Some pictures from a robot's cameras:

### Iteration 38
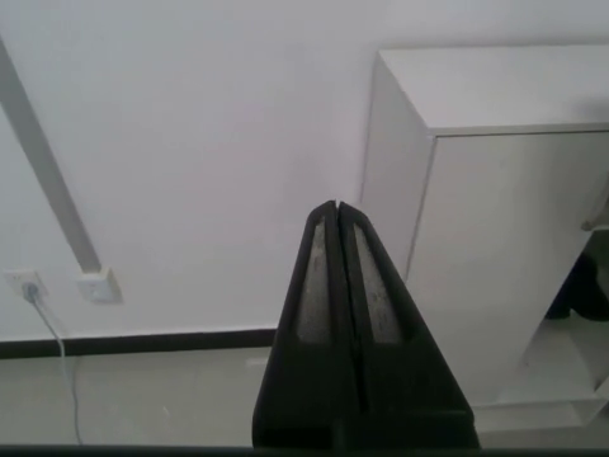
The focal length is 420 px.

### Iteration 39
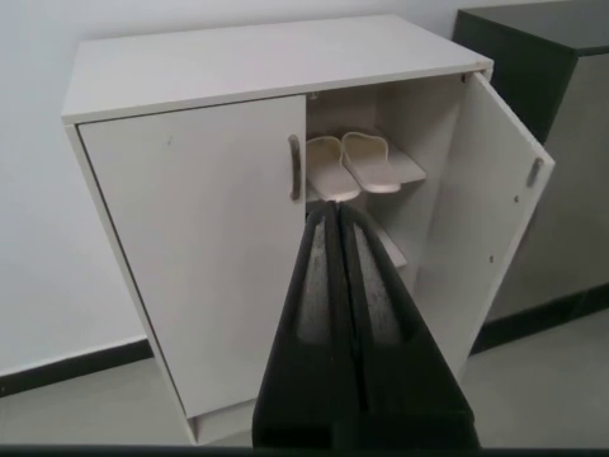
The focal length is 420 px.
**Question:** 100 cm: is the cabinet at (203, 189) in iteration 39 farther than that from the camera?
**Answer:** Nope.

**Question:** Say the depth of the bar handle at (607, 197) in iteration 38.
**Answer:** 50.3 cm.

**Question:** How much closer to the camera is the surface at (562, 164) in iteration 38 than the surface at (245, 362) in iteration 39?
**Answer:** 29.2 cm.

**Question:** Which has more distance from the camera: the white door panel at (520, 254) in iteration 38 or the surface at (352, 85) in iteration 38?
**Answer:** The surface at (352, 85) in iteration 38.

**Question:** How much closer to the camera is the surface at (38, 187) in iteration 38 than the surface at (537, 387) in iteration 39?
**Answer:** 31.9 cm.

